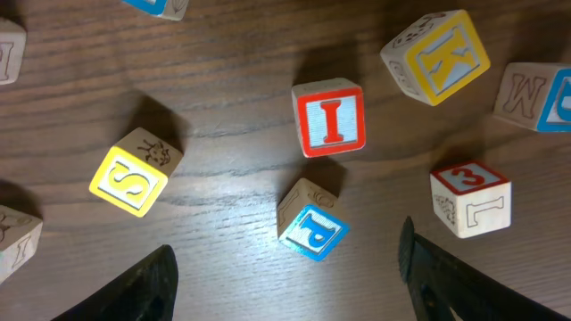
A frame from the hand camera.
<question>In a mirrored, selfie-style preview of this shot, which way from the wooden cube at (327,99) is the block at (141,160): right or left?
(A) left
(B) right</question>
<answer>(B) right</answer>
<question>After mirroring the image horizontally, which of the two has the smaller x coordinate, the wooden cube at (327,99) or the block at (141,160)?
(A) the block
(B) the wooden cube</question>
<answer>(B) the wooden cube</answer>
